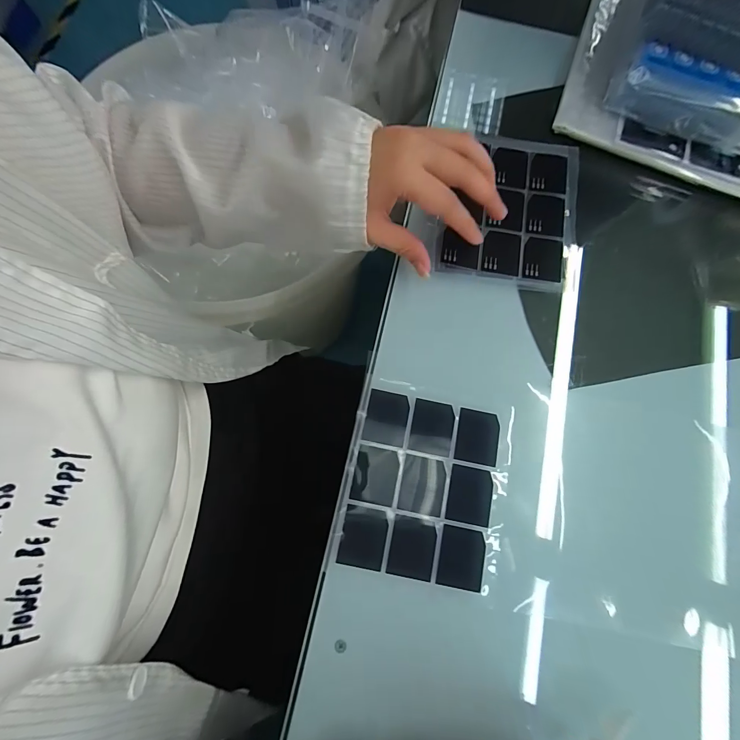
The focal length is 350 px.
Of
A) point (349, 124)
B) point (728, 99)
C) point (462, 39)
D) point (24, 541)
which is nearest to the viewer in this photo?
point (24, 541)

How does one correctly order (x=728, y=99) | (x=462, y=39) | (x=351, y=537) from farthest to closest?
(x=462, y=39) > (x=728, y=99) > (x=351, y=537)

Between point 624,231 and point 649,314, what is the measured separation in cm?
13.0

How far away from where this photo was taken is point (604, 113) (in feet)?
1.07

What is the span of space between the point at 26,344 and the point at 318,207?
18.1cm

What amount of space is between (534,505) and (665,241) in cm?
42.6

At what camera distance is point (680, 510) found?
0.921ft

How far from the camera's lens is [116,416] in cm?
21.9

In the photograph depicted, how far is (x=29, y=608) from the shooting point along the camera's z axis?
177 mm

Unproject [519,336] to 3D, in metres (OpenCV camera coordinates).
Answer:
(0.124, -0.028, 0.292)

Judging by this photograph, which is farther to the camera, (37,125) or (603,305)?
(603,305)

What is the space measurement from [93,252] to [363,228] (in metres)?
0.18

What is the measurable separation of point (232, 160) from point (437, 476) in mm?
280

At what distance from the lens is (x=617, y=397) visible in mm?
297

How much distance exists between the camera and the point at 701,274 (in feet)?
1.52

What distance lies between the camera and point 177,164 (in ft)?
0.89

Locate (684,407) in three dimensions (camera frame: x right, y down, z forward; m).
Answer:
(0.254, 0.031, 0.285)

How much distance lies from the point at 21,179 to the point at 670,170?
0.48 meters

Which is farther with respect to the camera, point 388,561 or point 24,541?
point 388,561

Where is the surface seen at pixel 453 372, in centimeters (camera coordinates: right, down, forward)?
(6.7, 0.2, 28.4)

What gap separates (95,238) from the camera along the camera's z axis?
0.23 metres

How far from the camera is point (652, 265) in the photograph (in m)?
0.49

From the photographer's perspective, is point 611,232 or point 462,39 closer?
point 462,39
